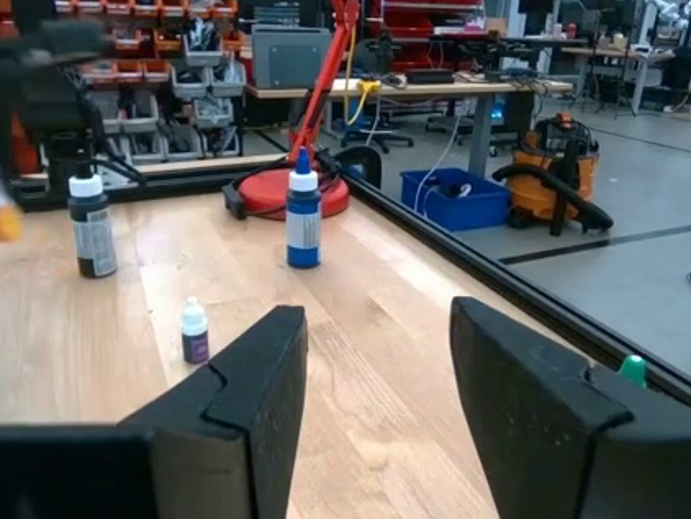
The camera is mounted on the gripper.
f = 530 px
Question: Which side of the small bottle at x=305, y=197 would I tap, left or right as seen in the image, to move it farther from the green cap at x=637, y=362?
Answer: right

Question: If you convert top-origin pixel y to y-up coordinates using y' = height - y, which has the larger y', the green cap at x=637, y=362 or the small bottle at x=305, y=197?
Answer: the small bottle

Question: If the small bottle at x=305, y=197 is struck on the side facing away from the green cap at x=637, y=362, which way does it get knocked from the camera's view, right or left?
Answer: right

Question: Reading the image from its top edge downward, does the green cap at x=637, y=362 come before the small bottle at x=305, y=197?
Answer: no

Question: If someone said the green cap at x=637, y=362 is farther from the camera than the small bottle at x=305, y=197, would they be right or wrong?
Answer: wrong

